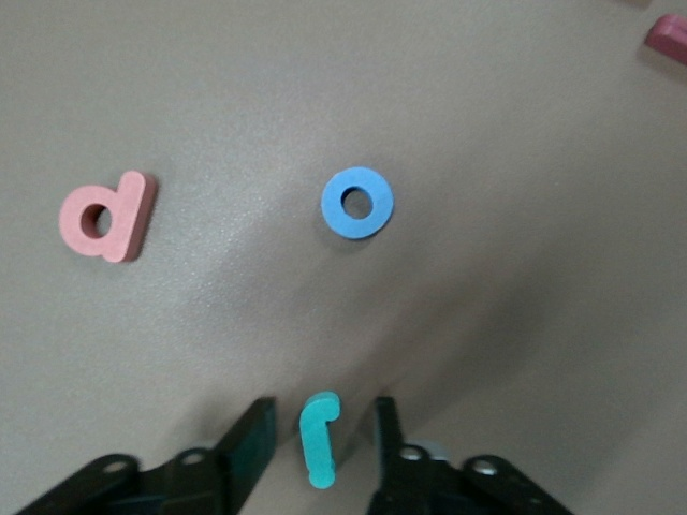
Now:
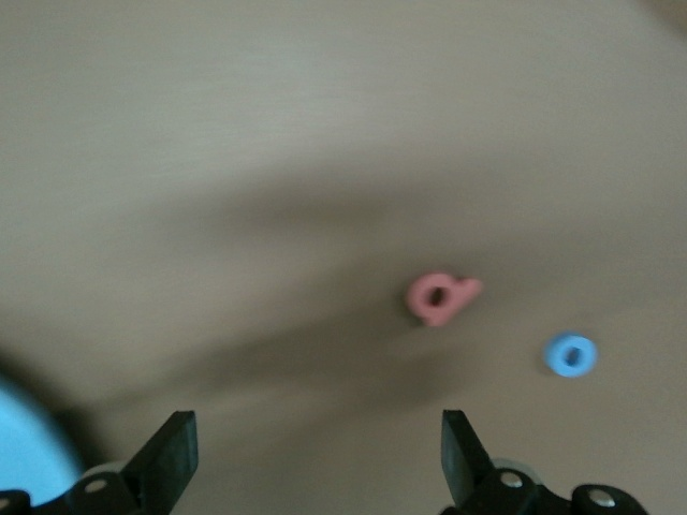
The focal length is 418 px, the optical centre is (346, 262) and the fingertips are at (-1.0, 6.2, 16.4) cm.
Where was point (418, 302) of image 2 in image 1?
[75, 238]
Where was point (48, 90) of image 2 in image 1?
out of view
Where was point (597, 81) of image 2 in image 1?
out of view
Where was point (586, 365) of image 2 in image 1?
[381, 207]
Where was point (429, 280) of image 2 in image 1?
[71, 204]
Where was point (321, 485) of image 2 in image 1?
out of view
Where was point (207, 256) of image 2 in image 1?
out of view
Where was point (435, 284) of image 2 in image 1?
[81, 205]
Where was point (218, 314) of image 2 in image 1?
out of view
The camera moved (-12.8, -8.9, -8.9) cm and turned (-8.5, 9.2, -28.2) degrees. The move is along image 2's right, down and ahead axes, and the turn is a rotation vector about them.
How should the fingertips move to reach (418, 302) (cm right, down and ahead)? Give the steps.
Match in image 1: (75, 238)
Lens distortion: small
Corrected for the turn = (75, 238) rotated by (8.5, -9.2, 28.2) degrees = (24, 3)
Parallax in x = 24 - 418 = -394 px
Pixels from centre = 24 - 346 = -322 px
Depth = (focal length * move right - pixels from centre * move ahead) / parallax = (418 * (-12.8) - (-322) * (-8.9)) / (-394) = (-5350.4 - 2865.8) / (-394) = -8216.2 / (-394) = 20.9 cm
Right of the camera = (x - centre x) * depth / focal length = (418 - 346) * 20.9 / 418 = 3.6 cm
Down from the camera = (y - centre y) * depth / focal length = (302 - 262) * 20.9 / 418 = 2.0 cm
Offset = (right, down, depth) - fingertips = (3.6, 2.0, 20.9) - (-1.0, 6.2, 16.4) = (4.6, -4.2, 4.5) cm
Between the fingers? no
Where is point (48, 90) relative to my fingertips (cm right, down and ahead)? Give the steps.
Match in image 1: out of view, so can't triangulate
Depth ~ 17.7 cm
Right of the camera ~ -12.8 cm
Down from the camera ~ -7.4 cm
Offset = (right, down, depth) - fingertips = (-12.8, -7.4, 17.7) - (-1.0, 6.2, 16.4) = (-11.8, -13.6, 1.3) cm
Between the fingers? no
